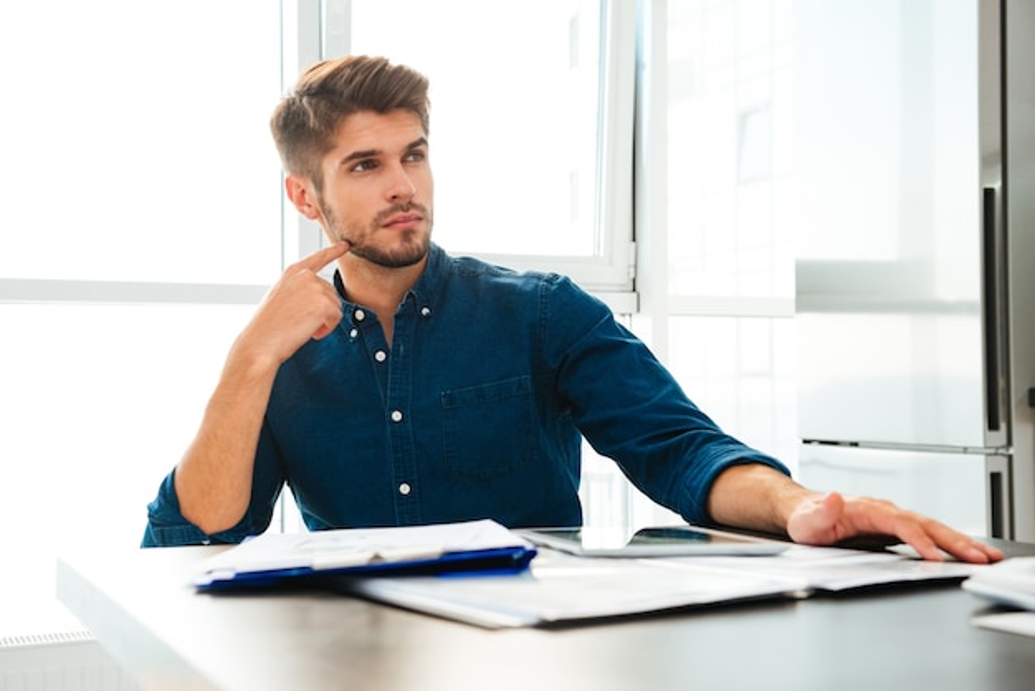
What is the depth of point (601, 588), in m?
0.777
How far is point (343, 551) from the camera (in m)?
0.876
